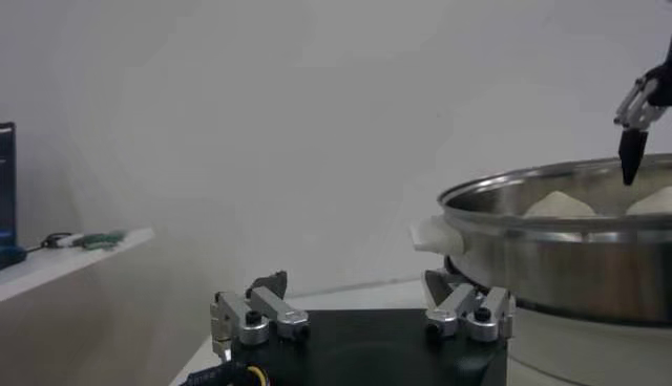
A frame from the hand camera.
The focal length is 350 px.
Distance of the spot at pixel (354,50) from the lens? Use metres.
Looks like 0.661 metres.

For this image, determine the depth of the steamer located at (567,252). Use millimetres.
About 230 millimetres from the camera.

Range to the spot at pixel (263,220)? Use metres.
0.724 metres.

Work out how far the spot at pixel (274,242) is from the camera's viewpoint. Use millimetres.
It's roughly 730 millimetres from the lens.

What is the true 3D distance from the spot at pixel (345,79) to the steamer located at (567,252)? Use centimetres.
The distance is about 53.2 centimetres.

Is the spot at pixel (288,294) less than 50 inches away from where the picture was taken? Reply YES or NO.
YES

